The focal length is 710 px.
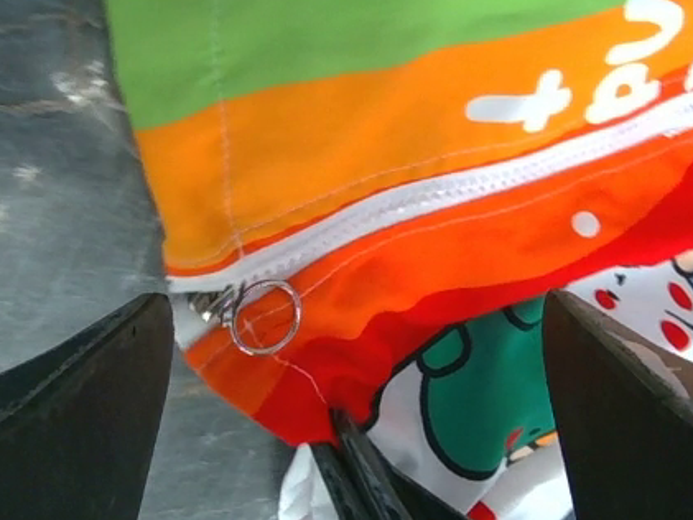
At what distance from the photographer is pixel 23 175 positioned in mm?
149

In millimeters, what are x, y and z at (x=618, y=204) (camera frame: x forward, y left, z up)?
(240, -93, 19)

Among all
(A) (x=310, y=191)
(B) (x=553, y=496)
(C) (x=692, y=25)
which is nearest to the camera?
(A) (x=310, y=191)

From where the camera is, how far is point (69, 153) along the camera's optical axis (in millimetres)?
151

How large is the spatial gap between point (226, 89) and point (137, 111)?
0.019 m

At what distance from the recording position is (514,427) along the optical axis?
0.243 m

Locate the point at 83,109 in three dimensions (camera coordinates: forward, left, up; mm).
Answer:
(146, 54, 31)

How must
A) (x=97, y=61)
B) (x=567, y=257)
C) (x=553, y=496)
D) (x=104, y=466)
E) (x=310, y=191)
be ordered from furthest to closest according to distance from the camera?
1. (x=553, y=496)
2. (x=567, y=257)
3. (x=310, y=191)
4. (x=97, y=61)
5. (x=104, y=466)

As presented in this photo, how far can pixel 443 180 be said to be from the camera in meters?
0.197

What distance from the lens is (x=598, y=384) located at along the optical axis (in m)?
0.112

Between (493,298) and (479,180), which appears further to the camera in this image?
(493,298)

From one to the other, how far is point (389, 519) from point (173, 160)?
11.4 cm

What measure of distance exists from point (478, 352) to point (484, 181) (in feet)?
0.198

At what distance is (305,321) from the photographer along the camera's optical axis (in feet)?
0.658

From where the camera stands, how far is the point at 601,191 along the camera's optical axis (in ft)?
0.768

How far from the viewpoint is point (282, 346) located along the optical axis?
0.653 ft

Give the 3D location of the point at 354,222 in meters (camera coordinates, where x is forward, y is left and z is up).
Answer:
(0.192, -0.002, 0.010)

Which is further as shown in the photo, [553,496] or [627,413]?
[553,496]

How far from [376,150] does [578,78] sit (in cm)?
6.4

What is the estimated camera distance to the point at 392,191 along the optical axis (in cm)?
19.1

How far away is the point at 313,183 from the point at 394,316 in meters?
0.058

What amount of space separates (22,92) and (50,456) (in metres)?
0.078

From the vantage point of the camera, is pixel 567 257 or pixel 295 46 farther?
pixel 567 257
